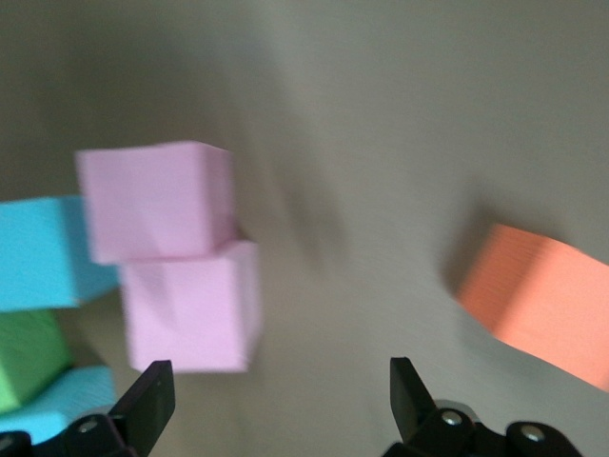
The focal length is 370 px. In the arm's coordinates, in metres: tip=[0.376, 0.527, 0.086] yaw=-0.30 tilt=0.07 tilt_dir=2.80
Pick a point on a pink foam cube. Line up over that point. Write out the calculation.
Pink foam cube: pixel (193, 314)
Going straight down, the gripper lands at: (298, 302)
Gap right in the picture ≈ -0.048 m
Gap up in the picture ≈ 0.014 m (as if seen from straight overhead; perspective puts the point's pixel below the landing spot)
Picture right, in the arm's axes = (cos(yaw), sin(yaw)) = (cos(-0.30), sin(-0.30)) = (0.955, -0.296)
Picture up, in the arm's axes = (-sin(yaw), cos(yaw)) = (0.296, 0.955)
Move = gap right * picture right + gap up * picture up = -0.048 * (0.955, -0.296) + 0.014 * (0.296, 0.955) = (-0.042, 0.028) m
New position = tip + move = (0.376, 0.527) + (-0.042, 0.028) = (0.334, 0.555) m
Length of the move = sqrt((-0.042)^2 + 0.028^2) = 0.050 m
Already lined up (within 0.02 m)? 0.050 >= 0.02, so no
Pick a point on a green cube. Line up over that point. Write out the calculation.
Green cube: pixel (34, 354)
Going straight down, the gripper lands at: (298, 302)
Gap right in the picture ≈ -0.165 m
Gap up in the picture ≈ -0.024 m
Picture right, in the arm's axes = (cos(yaw), sin(yaw)) = (cos(-0.30), sin(-0.30)) = (0.955, -0.296)
Picture up, in the arm's axes = (-sin(yaw), cos(yaw)) = (0.296, 0.955)
Move = gap right * picture right + gap up * picture up = -0.165 * (0.955, -0.296) + (-0.024) * (0.296, 0.955) = (-0.165, 0.026) m
New position = tip + move = (0.376, 0.527) + (-0.165, 0.026) = (0.211, 0.553) m
Length of the move = sqrt((-0.165)^2 + 0.026^2) = 0.167 m
Already lined up (within 0.02 m)? 0.167 >= 0.02, so no
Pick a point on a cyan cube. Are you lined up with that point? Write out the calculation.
Cyan cube: pixel (48, 268)
Going straight down, the gripper lands at: (298, 302)
Gap right in the picture ≈ -0.126 m
Gap up in the picture ≈ 0.038 m
Picture right, in the arm's axes = (cos(yaw), sin(yaw)) = (cos(-0.30), sin(-0.30)) = (0.955, -0.296)
Picture up, in the arm's axes = (-sin(yaw), cos(yaw)) = (0.296, 0.955)
Move = gap right * picture right + gap up * picture up = -0.126 * (0.955, -0.296) + 0.038 * (0.296, 0.955) = (-0.109, 0.074) m
New position = tip + move = (0.376, 0.527) + (-0.109, 0.074) = (0.267, 0.601) m
Length of the move = sqrt((-0.109)^2 + 0.074^2) = 0.132 m
Lined up (within 0.02 m)? 0.132 >= 0.02, so no
